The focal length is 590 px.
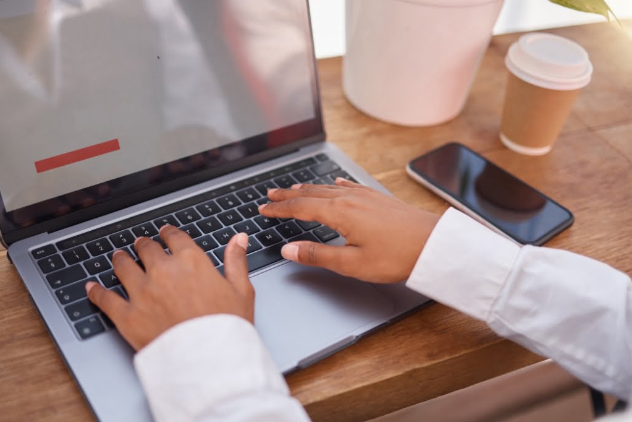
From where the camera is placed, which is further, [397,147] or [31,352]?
[397,147]

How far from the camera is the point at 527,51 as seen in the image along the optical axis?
0.76 metres

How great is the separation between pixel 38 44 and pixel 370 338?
41cm

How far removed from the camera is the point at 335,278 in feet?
1.92

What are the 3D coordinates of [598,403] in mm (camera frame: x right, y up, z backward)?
(272, -185, -568)

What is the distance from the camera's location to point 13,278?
59 centimetres

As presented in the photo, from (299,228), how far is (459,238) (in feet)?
0.56

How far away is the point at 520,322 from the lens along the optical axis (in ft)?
1.78

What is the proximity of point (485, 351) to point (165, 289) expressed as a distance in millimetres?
306

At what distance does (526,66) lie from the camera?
75cm

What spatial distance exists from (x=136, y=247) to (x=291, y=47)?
0.30 metres

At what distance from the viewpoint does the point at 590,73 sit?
75 cm

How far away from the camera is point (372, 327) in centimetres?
54

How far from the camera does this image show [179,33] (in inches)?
24.0

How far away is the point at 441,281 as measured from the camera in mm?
548

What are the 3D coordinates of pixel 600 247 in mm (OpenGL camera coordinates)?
(328, -42, -680)

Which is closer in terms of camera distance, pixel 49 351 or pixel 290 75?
pixel 49 351

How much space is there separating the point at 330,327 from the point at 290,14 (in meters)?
0.36

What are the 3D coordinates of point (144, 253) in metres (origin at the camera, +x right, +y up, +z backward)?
(-0.16, -0.04, -0.55)

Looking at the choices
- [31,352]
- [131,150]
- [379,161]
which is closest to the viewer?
[31,352]

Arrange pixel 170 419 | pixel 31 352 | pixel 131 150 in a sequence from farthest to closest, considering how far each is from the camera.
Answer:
pixel 131 150 → pixel 31 352 → pixel 170 419

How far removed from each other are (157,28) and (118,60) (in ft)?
0.17

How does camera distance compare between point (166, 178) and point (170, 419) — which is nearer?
point (170, 419)
